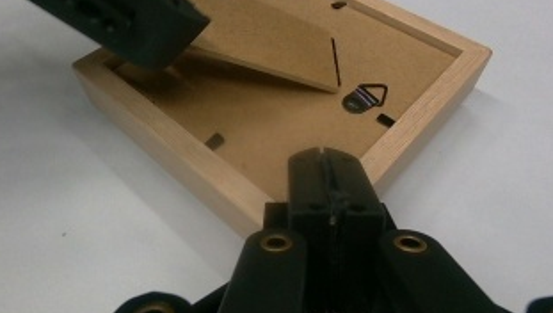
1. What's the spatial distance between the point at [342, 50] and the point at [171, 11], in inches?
3.3 in
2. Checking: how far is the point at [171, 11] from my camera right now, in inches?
3.9 in
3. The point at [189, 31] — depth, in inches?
4.1 in
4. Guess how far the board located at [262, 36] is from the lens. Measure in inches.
5.5 in
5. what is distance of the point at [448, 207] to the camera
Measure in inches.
5.8 in
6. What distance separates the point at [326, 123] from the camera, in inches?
5.4 in
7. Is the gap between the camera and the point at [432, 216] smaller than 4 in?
no
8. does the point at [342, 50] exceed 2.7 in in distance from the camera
yes
